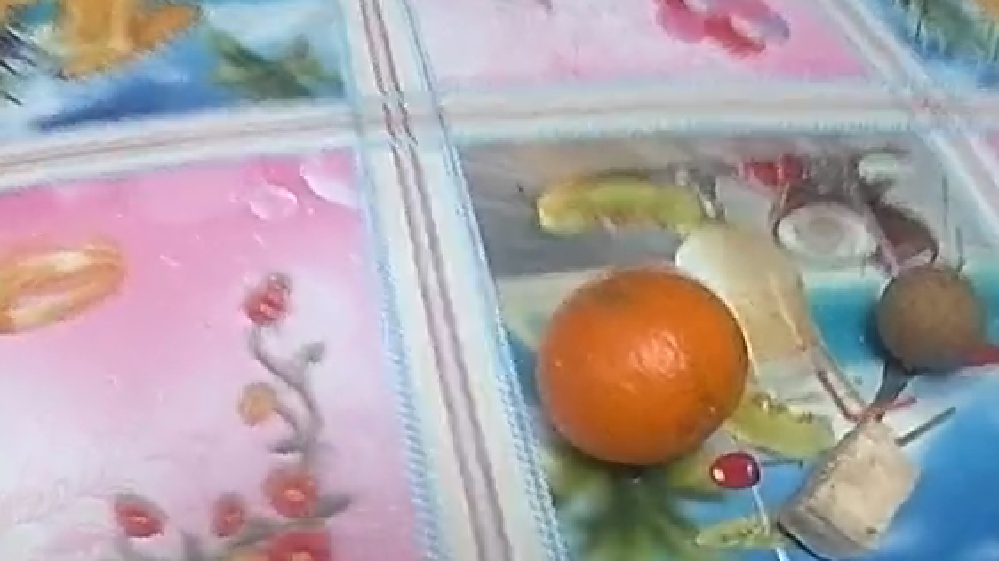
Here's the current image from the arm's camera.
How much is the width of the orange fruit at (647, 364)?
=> The orange fruit at (647, 364): about 3.3 cm.
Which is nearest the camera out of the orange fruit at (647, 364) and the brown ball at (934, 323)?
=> It looks like the orange fruit is nearer.
